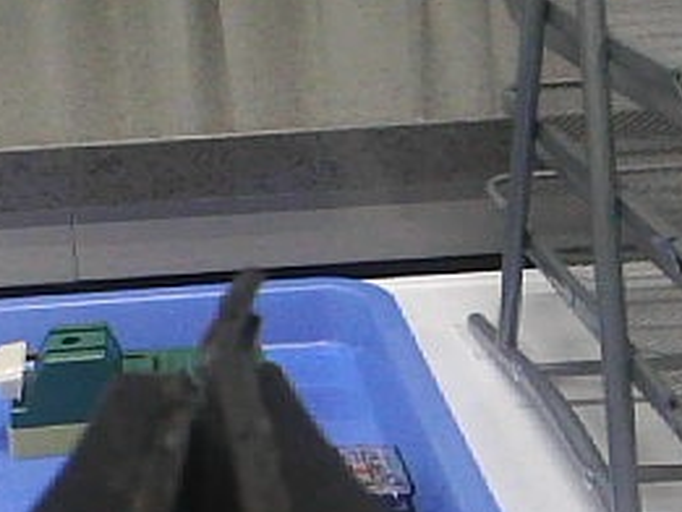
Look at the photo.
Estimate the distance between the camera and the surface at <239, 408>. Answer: 108 mm
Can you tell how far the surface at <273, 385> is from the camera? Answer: 114 mm
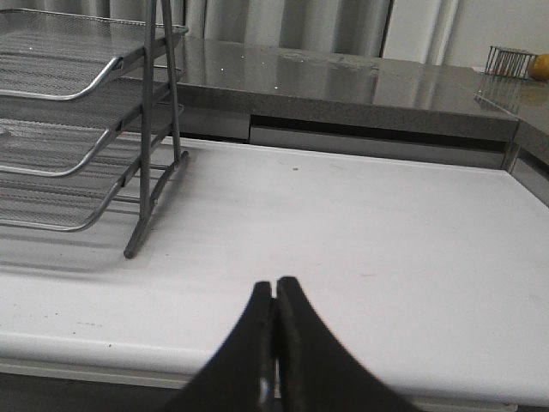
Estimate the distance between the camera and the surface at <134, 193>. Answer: 527 mm
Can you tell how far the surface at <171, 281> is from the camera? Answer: 403 mm
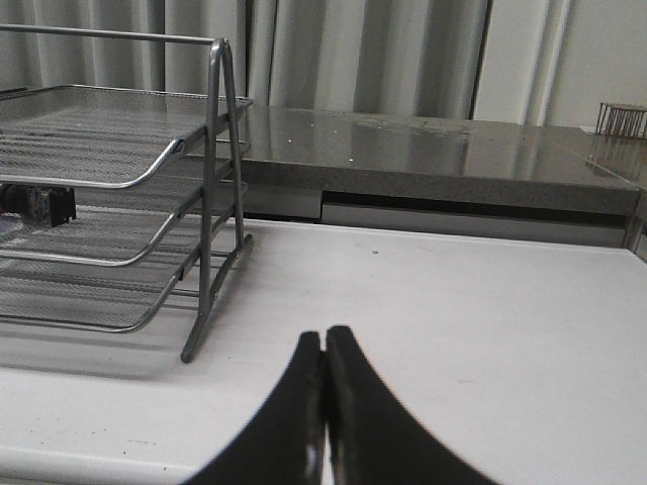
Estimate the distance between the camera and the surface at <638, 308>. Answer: 581 mm
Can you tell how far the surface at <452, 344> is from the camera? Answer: 489 mm
